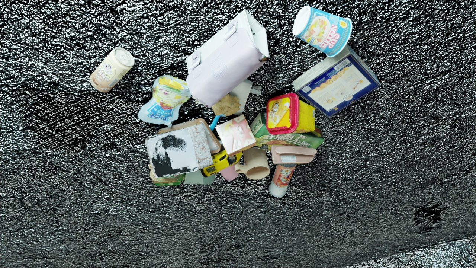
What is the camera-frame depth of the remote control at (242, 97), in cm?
98.3
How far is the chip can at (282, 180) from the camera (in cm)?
132.3
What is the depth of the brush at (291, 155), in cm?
110.4
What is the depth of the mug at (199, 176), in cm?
124.1
